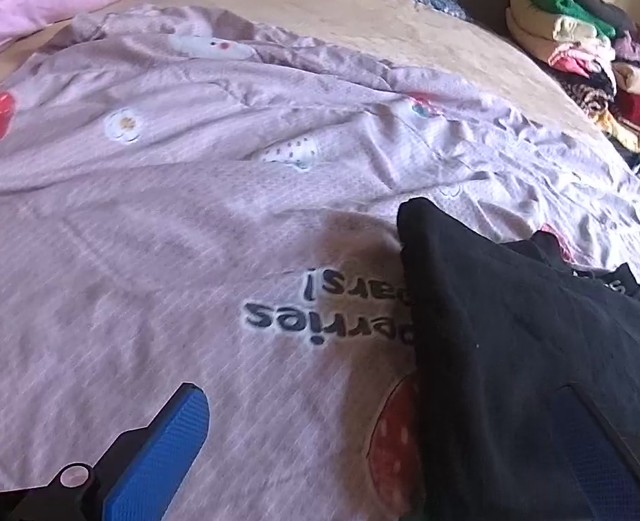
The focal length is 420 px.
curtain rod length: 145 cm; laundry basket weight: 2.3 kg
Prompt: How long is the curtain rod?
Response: 145 cm

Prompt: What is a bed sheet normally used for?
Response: It is used to cover a bed for sleeping.

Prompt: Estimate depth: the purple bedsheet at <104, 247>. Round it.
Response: 23 centimetres

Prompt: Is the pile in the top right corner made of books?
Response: No, it is a pile of folded fabric items, not books.

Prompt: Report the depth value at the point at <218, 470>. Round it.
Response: 17 centimetres

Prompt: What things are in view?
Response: A light purple printed sheet on a bed, a dark folded garment, a pile of folded fabrics, and blue and black gripper jaws.

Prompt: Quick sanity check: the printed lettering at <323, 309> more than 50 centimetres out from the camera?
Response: No

